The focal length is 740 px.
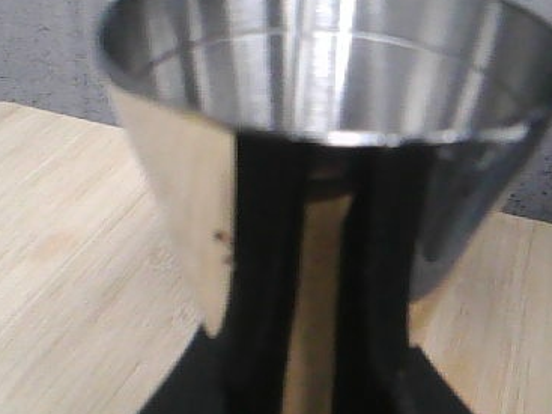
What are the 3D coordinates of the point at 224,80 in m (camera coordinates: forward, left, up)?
(0.120, 0.008, 0.021)

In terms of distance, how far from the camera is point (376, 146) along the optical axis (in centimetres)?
6.3

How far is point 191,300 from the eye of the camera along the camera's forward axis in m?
0.233

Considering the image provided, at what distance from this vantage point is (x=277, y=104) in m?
0.127

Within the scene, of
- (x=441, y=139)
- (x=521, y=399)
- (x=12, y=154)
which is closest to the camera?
(x=441, y=139)

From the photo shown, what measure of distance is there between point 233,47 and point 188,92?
0.012 m

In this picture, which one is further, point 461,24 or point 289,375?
point 461,24

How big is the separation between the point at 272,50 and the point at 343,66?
0.041ft

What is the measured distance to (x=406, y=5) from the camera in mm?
119

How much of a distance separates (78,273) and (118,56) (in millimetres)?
160

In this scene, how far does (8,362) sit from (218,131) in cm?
17.0

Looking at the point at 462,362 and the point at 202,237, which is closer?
the point at 202,237

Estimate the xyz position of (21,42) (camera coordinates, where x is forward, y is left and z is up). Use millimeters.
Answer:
(434, 148, 96)

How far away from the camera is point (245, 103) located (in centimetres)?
12.4

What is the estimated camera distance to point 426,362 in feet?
0.316

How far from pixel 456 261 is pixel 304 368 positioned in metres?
0.021

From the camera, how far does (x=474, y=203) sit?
74 mm

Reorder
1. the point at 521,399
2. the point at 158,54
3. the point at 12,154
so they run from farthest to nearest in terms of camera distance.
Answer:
1. the point at 12,154
2. the point at 521,399
3. the point at 158,54

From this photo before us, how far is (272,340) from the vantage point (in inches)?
3.15

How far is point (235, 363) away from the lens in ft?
0.278

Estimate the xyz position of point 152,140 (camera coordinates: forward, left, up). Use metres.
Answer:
(0.076, 0.013, 0.007)

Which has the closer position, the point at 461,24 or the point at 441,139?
the point at 441,139

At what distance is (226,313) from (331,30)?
60 millimetres
